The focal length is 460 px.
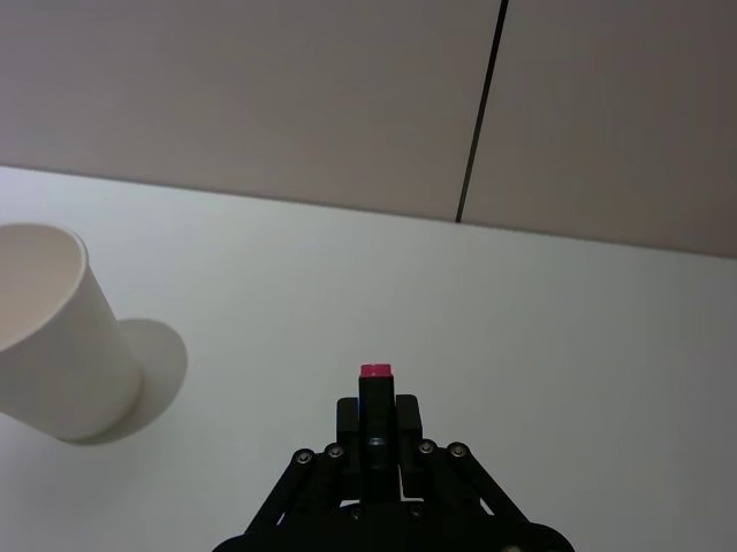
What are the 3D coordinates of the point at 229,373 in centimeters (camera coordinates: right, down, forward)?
(-9.3, 6.6, 30.9)

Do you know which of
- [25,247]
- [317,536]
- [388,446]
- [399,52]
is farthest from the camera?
[399,52]

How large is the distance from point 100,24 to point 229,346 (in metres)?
0.245

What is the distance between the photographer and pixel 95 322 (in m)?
0.232

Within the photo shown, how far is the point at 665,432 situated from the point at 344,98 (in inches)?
12.40

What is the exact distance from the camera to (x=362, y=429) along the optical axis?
0.483 feet

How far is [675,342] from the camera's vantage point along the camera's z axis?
13.13 inches

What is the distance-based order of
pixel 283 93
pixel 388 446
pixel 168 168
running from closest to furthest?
pixel 388 446, pixel 283 93, pixel 168 168

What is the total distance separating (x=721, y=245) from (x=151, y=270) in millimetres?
472

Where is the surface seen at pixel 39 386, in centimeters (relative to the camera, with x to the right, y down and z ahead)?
(-16.1, 5.5, 22.2)

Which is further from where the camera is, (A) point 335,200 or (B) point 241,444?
(A) point 335,200

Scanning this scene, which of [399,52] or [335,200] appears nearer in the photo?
[399,52]

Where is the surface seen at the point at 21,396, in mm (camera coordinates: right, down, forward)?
(-171, 59, 222)

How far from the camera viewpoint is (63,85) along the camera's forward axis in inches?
14.10

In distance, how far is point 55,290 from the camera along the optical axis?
0.853 ft

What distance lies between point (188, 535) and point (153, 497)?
31 millimetres

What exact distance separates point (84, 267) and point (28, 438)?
14.1 cm

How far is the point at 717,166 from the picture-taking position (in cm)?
32.3

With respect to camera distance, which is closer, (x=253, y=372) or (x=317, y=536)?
(x=317, y=536)

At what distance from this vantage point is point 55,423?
256 millimetres

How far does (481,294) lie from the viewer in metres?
0.357

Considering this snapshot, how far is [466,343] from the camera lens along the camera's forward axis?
329mm

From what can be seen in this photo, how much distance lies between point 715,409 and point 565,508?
13.3 centimetres
